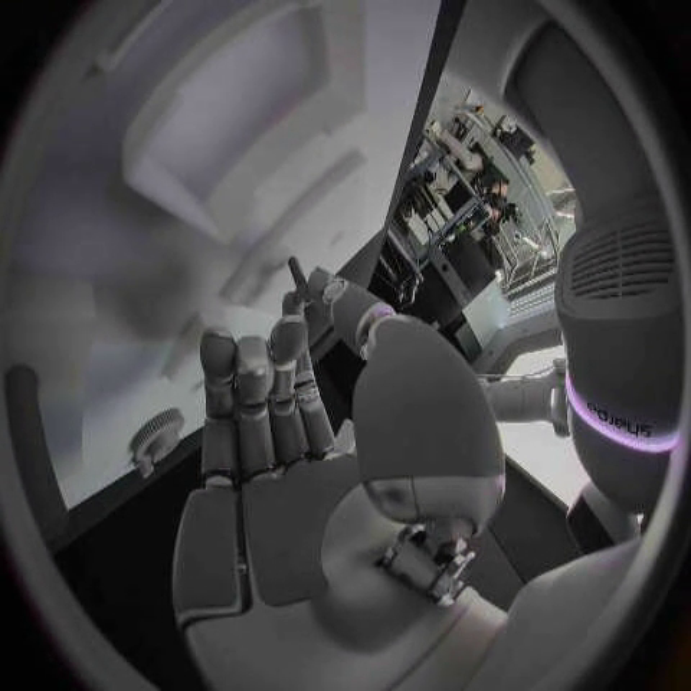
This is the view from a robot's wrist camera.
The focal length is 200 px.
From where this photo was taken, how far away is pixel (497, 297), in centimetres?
242.7
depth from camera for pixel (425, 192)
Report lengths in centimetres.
101.5
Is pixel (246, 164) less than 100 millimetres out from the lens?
Yes.
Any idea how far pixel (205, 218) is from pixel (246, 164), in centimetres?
2.4
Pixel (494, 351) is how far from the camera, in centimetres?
239.6
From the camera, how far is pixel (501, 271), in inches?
87.9
